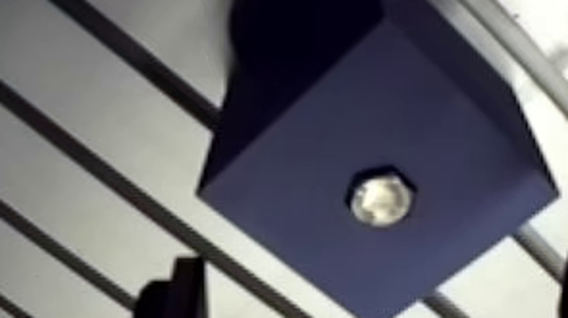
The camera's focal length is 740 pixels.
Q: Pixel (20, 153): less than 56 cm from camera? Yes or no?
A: Yes.
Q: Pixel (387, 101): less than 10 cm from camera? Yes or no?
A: No.
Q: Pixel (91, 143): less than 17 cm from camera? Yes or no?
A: No.
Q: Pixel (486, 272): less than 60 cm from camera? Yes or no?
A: Yes.
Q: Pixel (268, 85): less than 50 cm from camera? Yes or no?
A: Yes.
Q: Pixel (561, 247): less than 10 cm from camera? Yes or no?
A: No.
